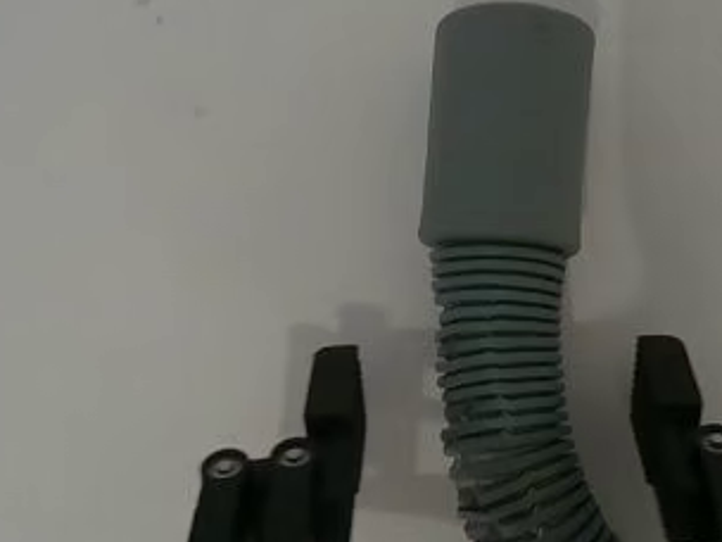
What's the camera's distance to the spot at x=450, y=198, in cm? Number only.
14.3
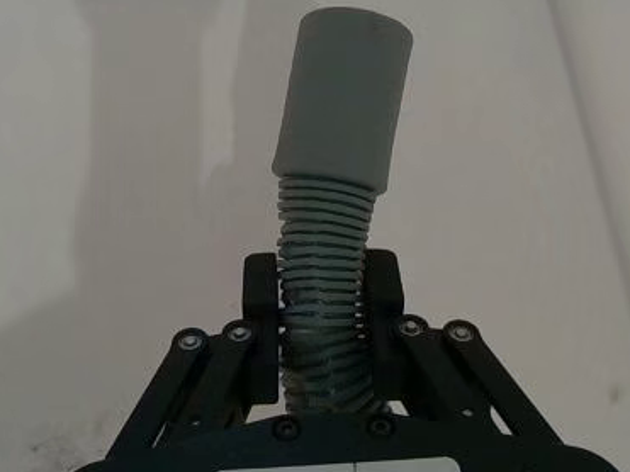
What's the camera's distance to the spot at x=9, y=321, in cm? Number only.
18.6
